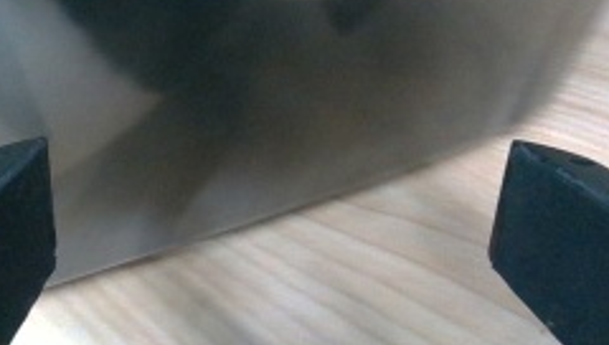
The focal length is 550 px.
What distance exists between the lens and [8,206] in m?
0.072

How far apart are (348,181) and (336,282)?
2.7 cm

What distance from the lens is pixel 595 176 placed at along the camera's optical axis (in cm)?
8.5

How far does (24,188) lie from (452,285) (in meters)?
0.103

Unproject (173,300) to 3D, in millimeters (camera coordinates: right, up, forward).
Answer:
(-35, -34, 143)

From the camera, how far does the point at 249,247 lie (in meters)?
0.150

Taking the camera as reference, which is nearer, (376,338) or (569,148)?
(376,338)

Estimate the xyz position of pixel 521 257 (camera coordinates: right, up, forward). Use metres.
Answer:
(0.033, -0.013, 0.094)

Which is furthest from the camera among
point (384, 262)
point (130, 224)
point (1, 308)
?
point (384, 262)

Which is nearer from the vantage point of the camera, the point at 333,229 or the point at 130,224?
the point at 130,224

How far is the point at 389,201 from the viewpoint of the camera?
15.5 cm

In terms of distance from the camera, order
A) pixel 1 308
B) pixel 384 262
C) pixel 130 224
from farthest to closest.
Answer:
pixel 384 262 → pixel 130 224 → pixel 1 308

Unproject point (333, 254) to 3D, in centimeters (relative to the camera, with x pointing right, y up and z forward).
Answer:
(0.7, -2.1, 14.7)

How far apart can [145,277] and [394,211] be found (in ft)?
0.227

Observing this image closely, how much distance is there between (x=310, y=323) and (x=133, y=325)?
46 mm

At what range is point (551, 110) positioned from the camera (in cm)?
16.7

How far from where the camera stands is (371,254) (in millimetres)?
147

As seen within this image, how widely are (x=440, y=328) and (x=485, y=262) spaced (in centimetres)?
2.1

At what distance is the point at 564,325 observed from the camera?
0.085 m

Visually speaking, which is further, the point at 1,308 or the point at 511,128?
the point at 511,128

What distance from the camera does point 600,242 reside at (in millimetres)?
79

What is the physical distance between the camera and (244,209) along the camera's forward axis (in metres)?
0.144
